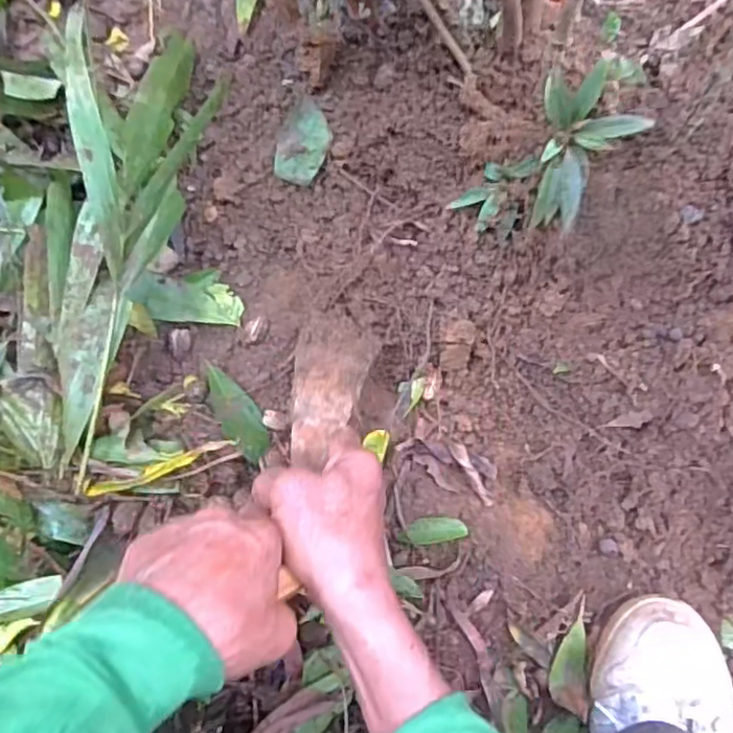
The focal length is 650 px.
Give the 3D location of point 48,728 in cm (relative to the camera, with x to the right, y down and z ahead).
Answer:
(-12.4, 14.1, 25.5)

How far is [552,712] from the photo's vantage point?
1.636 ft

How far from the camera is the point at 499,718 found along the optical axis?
48.1 cm

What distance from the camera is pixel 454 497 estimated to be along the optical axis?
550mm

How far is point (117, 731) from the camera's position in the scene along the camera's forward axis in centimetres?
26.8

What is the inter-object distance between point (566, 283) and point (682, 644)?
28.8cm

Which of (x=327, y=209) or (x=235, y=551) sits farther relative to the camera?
(x=327, y=209)

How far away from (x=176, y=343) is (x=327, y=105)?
245 millimetres

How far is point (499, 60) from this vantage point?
52.1cm

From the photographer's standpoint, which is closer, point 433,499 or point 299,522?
point 299,522

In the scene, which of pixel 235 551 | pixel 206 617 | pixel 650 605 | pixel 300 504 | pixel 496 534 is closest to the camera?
pixel 206 617

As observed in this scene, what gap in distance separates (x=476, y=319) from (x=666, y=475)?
20.1 centimetres

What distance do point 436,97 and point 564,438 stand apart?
299mm

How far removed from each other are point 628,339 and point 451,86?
24.7cm

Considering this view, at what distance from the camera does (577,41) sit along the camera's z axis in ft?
1.700

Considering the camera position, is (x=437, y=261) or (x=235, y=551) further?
(x=437, y=261)

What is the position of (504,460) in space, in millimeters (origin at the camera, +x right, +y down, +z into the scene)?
(123, 84, 569)

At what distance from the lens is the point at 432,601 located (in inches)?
20.12

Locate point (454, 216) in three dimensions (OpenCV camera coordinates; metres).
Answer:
(0.072, -0.120, 0.536)

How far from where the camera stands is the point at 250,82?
0.605 metres

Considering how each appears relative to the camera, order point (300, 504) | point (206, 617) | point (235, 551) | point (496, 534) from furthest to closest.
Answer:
point (496, 534), point (300, 504), point (235, 551), point (206, 617)

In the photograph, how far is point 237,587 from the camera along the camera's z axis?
0.316 m

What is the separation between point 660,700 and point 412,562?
20.8 centimetres
